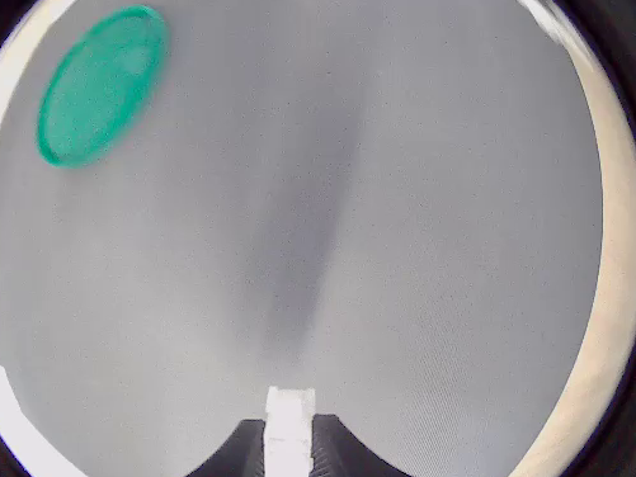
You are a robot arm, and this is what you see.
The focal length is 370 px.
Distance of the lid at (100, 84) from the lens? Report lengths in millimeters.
109 mm
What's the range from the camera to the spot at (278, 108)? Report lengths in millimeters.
107 mm
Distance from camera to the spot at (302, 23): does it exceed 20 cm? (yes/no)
no
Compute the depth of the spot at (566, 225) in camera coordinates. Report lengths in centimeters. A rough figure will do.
10 cm
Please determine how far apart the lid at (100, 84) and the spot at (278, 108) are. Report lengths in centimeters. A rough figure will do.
8 cm
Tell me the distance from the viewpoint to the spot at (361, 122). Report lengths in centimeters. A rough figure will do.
11 cm
